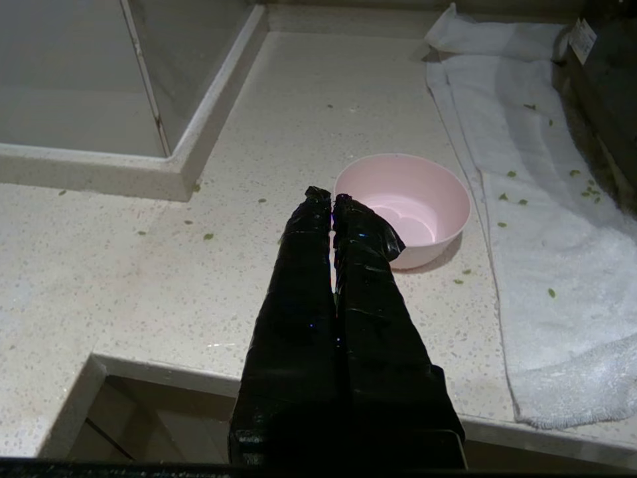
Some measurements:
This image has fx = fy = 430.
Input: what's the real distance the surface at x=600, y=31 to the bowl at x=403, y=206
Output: roughly 0.267 meters
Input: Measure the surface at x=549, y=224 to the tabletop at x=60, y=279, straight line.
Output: roughly 0.462 meters
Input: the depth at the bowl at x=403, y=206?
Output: roughly 0.450 meters
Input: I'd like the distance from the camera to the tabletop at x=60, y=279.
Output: roughly 0.375 meters
